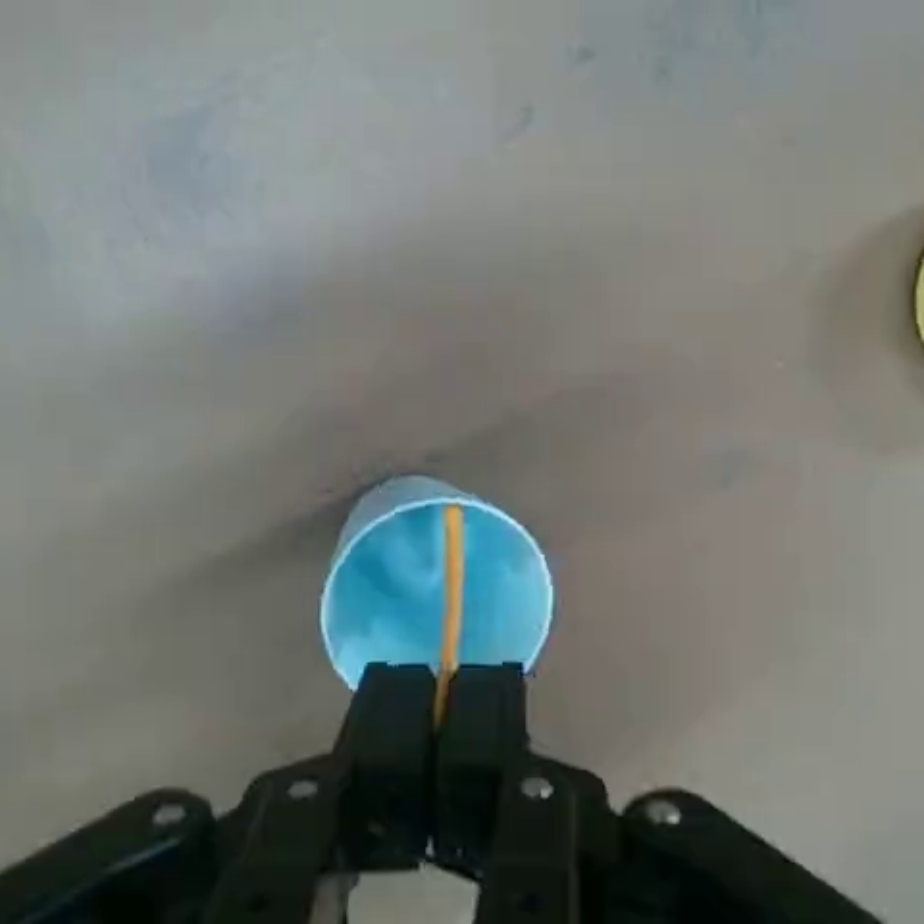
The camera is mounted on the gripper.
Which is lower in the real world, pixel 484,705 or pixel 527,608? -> pixel 527,608
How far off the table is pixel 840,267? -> 0.000 m
